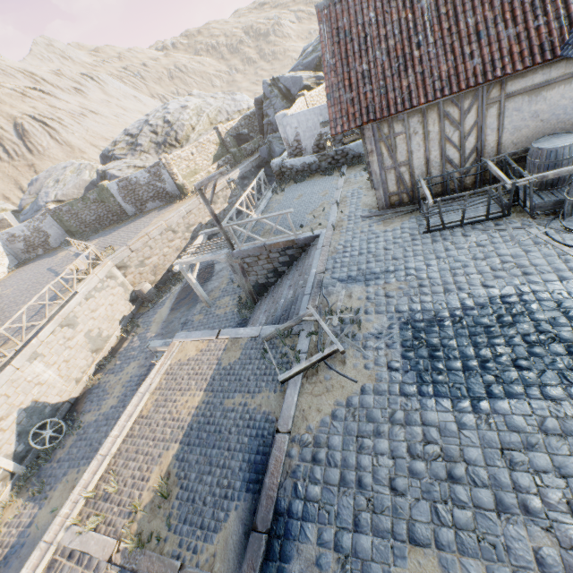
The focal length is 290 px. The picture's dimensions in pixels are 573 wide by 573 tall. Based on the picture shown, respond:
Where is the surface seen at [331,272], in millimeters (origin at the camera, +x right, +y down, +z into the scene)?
(1336, -410, 8469)

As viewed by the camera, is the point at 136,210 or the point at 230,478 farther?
the point at 136,210

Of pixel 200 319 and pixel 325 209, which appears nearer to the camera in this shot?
pixel 325 209

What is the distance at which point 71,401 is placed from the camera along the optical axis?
532 inches

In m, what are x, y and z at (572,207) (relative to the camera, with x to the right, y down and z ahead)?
(6.58, -1.82, 6.59)

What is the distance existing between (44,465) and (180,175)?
786 inches

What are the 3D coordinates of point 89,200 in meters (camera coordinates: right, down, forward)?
(-16.78, -7.30, 24.47)

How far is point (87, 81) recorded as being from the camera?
71250mm

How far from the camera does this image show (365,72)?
8.27 m

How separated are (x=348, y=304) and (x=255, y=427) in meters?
3.54

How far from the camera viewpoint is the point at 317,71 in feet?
81.9

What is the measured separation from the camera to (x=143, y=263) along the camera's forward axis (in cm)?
1905

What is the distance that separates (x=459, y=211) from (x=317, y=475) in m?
7.76

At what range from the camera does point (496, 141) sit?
7922 mm

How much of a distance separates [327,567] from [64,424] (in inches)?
535

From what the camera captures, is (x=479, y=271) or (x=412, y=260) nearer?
(x=479, y=271)

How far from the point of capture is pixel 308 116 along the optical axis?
14492 mm

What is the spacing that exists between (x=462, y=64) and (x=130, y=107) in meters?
85.5

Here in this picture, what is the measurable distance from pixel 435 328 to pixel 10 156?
62188 millimetres

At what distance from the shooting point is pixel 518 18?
680cm

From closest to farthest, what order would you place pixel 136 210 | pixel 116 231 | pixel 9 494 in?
pixel 9 494
pixel 116 231
pixel 136 210

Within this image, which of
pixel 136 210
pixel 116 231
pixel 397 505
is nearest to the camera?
pixel 397 505

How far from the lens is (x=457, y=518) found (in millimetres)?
3629
